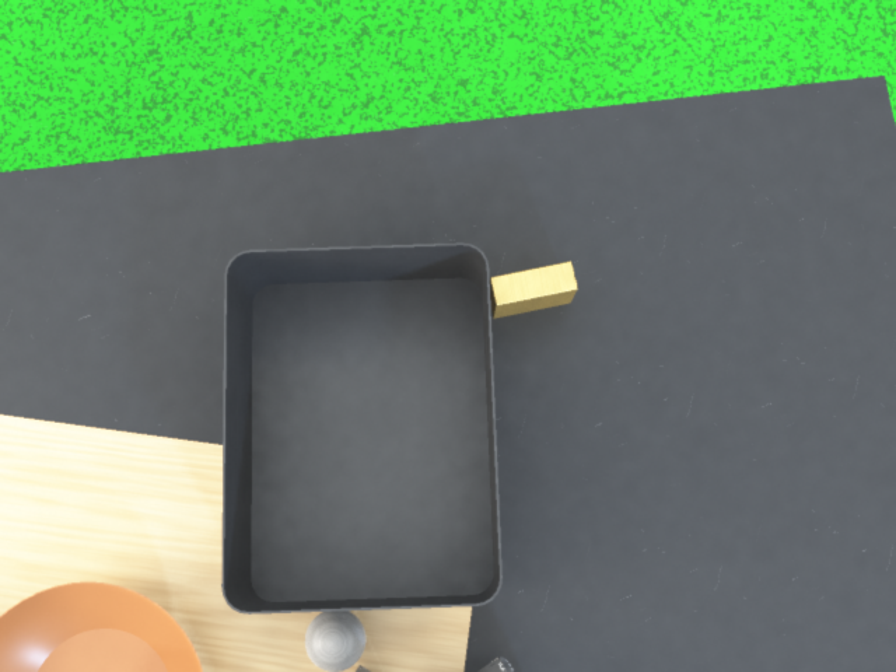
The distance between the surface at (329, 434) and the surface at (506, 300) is 222 millimetres.
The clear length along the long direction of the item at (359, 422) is 317 millimetres.
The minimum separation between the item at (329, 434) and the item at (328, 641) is 4 millimetres.
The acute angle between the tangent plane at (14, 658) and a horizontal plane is 45°.
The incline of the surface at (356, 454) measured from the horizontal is 0°.
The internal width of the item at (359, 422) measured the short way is 236 millimetres.
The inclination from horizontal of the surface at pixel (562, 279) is 0°.
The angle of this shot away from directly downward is 11°.
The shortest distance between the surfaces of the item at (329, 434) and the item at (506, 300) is 5 millimetres.
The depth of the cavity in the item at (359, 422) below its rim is 120 millimetres.
